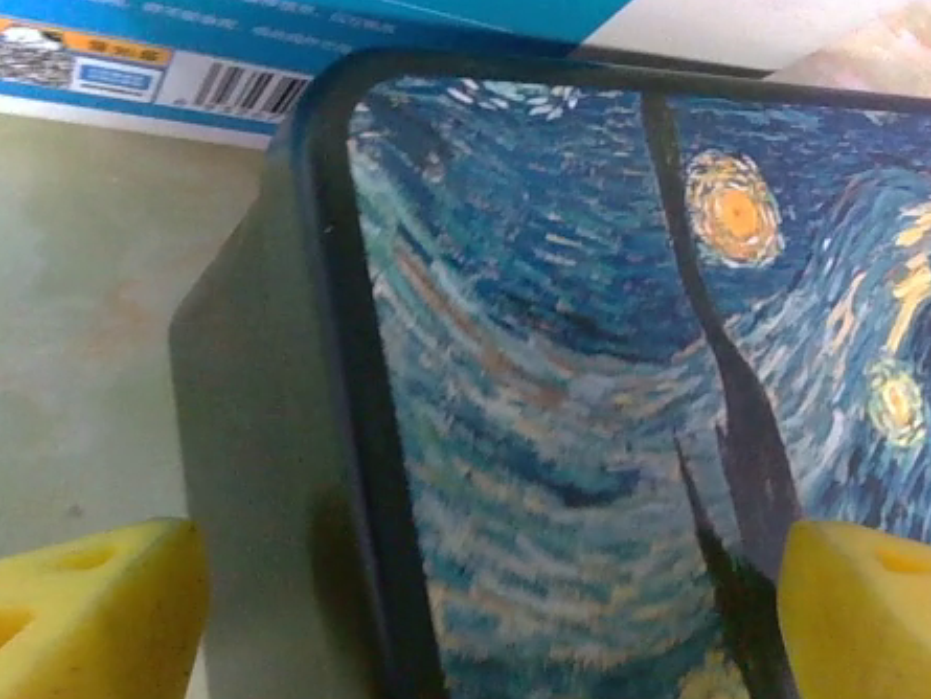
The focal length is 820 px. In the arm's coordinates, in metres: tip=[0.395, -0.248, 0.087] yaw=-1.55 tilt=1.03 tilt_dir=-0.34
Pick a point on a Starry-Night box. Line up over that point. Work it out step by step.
Starry-Night box: pixel (649, 379)
Going straight down, the gripper lands at: (490, 509)
Gap right in the image ≈ 0.010 m
Gap up in the image ≈ 0.013 m
Image right, in the arm's axes = (cos(yaw), sin(yaw)) = (cos(-1.55), sin(-1.55)) = (0.021, -1.000)
Image up, in the arm's axes = (-sin(yaw), cos(yaw)) = (1.000, 0.021)
Move = gap right × image right + gap up × image up = 0.010 × (0.021, -1.000) + 0.013 × (1.000, 0.021) = (0.013, -0.010) m
New position = tip + move = (0.395, -0.248) + (0.013, -0.010) = (0.408, -0.258) m
Length of the move = √(0.013² + (-0.010)²) = 0.016 m
Lined up to begin with (within 0.02 m)? 0.016 < 0.02, so yes
